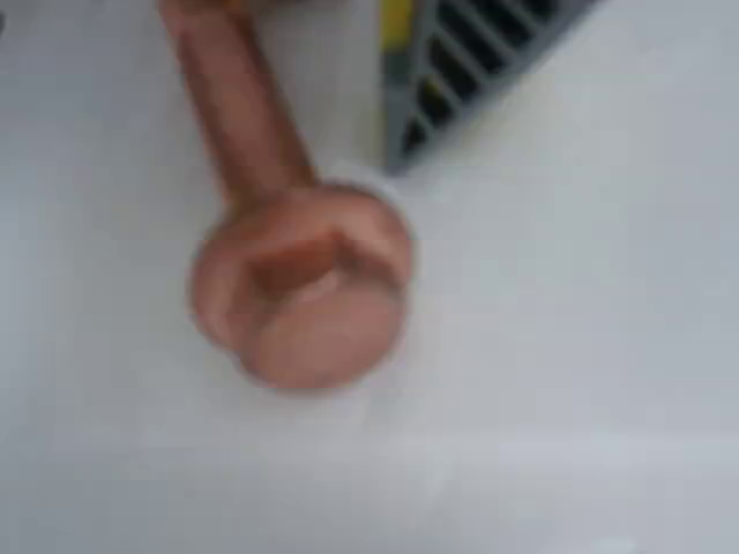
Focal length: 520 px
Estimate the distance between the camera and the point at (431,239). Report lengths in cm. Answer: About 11.4 centimetres
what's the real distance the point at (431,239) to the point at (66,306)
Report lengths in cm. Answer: About 7.5 centimetres
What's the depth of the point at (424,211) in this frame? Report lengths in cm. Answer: About 11.3 centimetres
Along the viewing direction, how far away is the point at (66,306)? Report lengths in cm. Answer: About 10.2 centimetres
